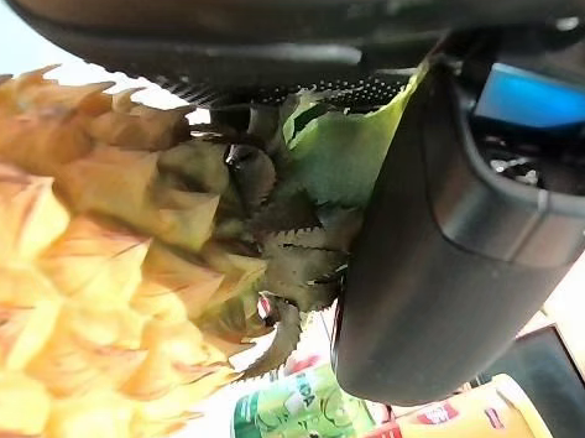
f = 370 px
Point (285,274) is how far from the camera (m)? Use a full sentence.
In this image, the depth of point (285,274) is roughly 0.088 metres.
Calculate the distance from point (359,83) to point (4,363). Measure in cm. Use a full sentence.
From point (359,83) to point (4,363) it is 7.7 centimetres.
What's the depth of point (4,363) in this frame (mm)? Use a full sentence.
The z-distance from the camera to point (4,363) is 66 millimetres.
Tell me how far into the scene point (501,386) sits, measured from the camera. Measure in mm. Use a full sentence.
From the viewpoint of this photo, point (501,386) is 199 millimetres away.
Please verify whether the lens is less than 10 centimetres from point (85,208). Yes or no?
yes
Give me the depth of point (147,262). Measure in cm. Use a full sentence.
The camera sees point (147,262) at a depth of 7.2 centimetres.
